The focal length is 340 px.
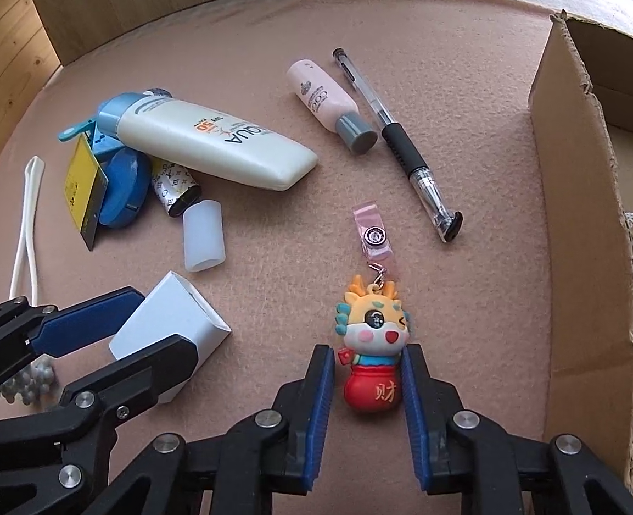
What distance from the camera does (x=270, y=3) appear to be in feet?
0.842

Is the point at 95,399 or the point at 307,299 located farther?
the point at 307,299

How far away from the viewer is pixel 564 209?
0.103m

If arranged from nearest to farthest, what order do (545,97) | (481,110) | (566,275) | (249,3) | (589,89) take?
1. (589,89)
2. (566,275)
3. (545,97)
4. (481,110)
5. (249,3)

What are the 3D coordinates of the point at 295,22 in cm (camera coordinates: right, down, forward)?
(-2.5, -19.1, 22.9)

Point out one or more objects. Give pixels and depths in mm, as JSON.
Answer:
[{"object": "cream sunscreen tube", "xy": [217, 144], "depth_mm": 143}]

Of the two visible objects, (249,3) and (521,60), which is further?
(249,3)

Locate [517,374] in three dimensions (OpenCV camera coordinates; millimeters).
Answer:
(77, 46, 109)

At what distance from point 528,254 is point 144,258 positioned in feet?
0.632

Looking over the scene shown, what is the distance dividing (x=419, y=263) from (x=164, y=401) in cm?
12.8

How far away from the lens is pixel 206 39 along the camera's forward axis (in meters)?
0.253

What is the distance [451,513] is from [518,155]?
0.550ft

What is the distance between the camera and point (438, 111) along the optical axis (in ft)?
0.535

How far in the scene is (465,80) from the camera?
169mm

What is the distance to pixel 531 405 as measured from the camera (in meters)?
0.103

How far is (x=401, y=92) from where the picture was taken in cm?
17.3

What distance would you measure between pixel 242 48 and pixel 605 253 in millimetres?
269

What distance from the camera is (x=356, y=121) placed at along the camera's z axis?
0.498 feet
